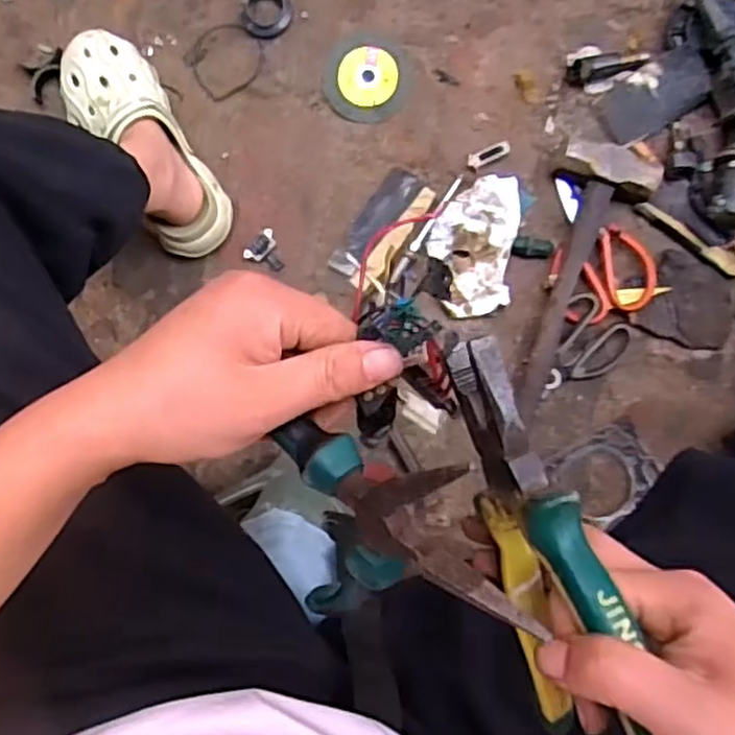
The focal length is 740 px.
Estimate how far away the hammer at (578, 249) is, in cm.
79.6
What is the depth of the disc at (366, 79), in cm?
82.9
